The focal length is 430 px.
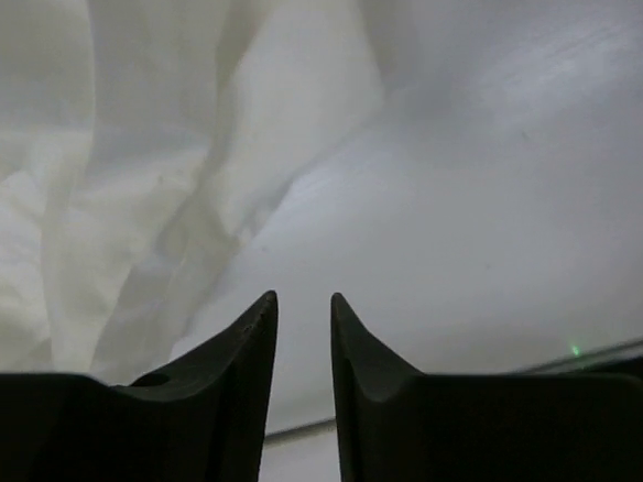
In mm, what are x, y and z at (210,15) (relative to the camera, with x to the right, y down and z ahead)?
(-49, -100, 191)

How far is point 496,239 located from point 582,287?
77 millimetres

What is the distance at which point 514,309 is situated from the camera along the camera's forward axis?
0.975ft

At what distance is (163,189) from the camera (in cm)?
24.8

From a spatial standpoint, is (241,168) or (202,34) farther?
(241,168)

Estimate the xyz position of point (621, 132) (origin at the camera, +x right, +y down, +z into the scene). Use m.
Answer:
(0.152, -0.055, 0.217)

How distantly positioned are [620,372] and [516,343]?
3.36 inches

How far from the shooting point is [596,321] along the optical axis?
0.302 m

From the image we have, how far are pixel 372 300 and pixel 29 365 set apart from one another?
0.296 meters

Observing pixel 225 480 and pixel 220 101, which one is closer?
pixel 225 480

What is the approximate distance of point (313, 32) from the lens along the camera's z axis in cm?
19.4

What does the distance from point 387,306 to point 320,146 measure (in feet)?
0.418

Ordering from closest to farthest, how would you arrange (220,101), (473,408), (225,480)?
(473,408) < (225,480) < (220,101)

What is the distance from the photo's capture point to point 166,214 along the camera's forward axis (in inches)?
10.16

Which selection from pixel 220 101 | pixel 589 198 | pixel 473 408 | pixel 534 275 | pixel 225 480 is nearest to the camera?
pixel 473 408

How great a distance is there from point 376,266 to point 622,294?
6.55 inches

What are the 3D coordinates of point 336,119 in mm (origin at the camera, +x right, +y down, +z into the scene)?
(7, -61, 219)

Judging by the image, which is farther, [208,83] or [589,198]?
[589,198]

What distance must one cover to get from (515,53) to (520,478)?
8.25 inches

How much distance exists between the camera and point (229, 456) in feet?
0.261

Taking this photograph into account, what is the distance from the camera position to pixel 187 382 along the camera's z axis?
0.242 feet

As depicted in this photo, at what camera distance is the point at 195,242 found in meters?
0.271

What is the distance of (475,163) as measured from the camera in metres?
0.231
